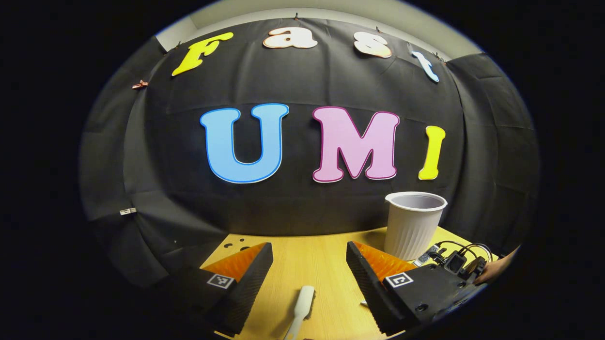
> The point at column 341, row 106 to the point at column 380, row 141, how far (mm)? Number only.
144
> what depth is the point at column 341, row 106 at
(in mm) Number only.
348
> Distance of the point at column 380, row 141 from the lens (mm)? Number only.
362
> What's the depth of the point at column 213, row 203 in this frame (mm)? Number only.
398
